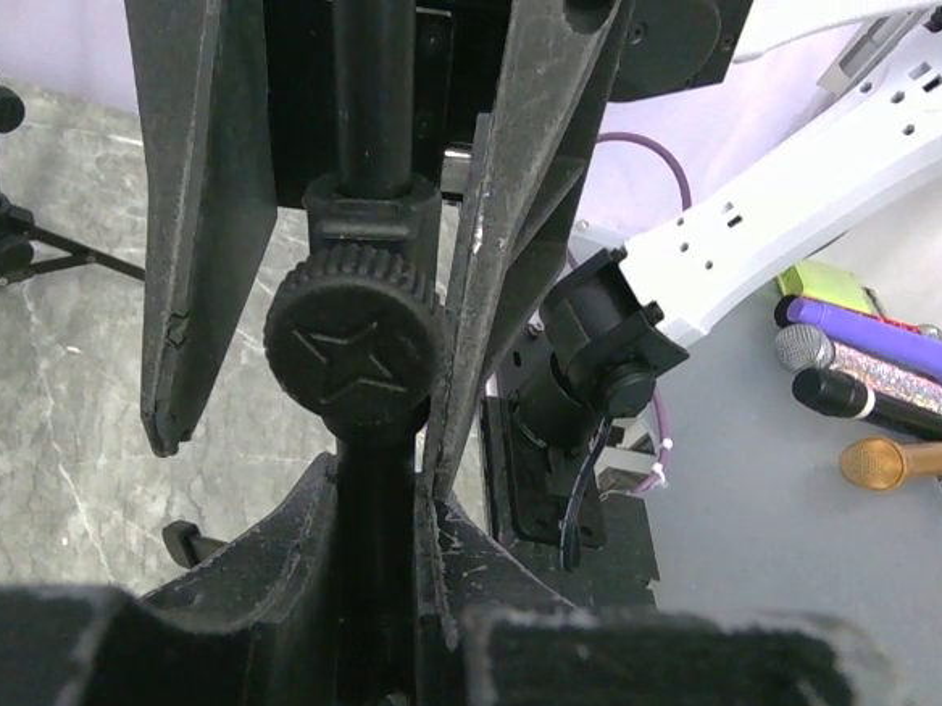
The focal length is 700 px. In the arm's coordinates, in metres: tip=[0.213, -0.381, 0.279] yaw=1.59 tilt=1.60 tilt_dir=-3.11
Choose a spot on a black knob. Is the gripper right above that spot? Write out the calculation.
Black knob: at (354, 347)
Where the gripper would land: (386, 472)
Gap right in the image ≈ -0.019 m
Gap up in the image ≈ -0.019 m (measured in the arm's xy plane; from this camera angle, the point appears above the landing spot)
Image right, in the arm's axes = (cos(yaw), sin(yaw)) = (cos(1.59), sin(1.59)) = (-0.019, 1.000)
Image up, in the arm's axes = (-sin(yaw), cos(yaw)) = (-1.000, -0.019)
Move = gap right · image right + gap up · image up = -0.019 · (-0.019, 1.000) + (-0.019) · (-1.000, -0.019) = (0.019, -0.019) m
Target = tip + move = (0.213, -0.381) + (0.019, -0.019) = (0.232, -0.400) m
Distance to move = √(0.019² + (-0.019)²) = 0.027 m
Lined up (within 0.02 m)? 0.027 ≥ 0.02, so no
